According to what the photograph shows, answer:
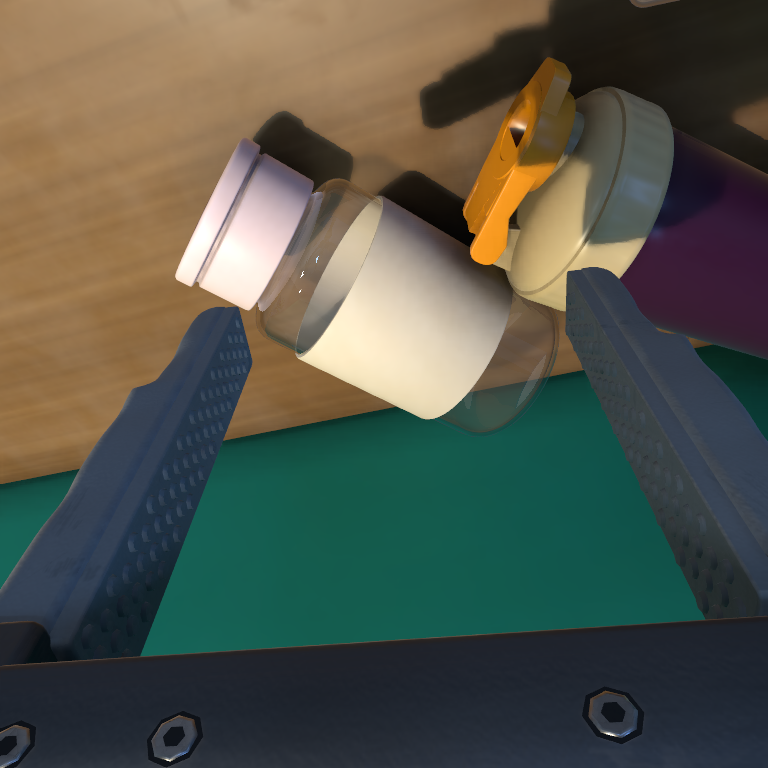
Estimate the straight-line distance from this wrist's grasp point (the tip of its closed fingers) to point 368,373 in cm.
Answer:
13.5

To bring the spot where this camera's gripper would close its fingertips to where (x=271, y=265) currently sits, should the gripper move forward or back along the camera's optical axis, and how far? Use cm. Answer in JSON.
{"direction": "forward", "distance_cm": 11.0}

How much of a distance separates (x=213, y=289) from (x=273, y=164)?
60mm

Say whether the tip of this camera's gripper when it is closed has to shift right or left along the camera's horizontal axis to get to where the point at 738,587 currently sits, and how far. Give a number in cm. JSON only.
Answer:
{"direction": "right", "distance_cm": 3.8}

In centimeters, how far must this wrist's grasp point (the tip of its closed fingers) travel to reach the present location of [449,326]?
12.5

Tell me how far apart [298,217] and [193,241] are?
0.04 m

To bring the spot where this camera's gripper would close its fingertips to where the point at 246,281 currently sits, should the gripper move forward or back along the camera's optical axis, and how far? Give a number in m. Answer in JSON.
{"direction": "forward", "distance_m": 0.115}

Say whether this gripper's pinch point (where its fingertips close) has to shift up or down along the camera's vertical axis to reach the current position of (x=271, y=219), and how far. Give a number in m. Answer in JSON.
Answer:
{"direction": "up", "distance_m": 0.051}

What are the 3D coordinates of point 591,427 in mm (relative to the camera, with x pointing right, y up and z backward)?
(117, -25, -372)

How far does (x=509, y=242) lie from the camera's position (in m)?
0.28

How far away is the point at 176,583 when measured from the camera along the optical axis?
0.39 meters

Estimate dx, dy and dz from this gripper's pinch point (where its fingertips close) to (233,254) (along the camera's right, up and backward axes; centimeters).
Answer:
(-6.7, 3.7, -10.7)

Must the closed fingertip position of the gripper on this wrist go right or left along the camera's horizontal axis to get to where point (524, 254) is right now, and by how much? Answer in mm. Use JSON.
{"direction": "right", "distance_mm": 53}

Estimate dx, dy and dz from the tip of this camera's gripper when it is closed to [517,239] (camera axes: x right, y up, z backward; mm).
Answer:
(51, 44, -110)

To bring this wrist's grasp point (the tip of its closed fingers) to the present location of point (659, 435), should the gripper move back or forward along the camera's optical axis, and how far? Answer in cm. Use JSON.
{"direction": "back", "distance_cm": 6.4}

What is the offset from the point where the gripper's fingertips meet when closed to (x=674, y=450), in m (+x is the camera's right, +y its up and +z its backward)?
(0.038, -0.027, 0.070)

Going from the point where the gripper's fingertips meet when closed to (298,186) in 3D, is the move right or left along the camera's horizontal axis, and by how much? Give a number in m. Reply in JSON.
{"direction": "left", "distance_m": 0.042}

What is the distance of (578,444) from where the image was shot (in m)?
0.37

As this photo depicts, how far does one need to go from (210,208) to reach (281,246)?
0.104ft

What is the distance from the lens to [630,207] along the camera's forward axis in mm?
239
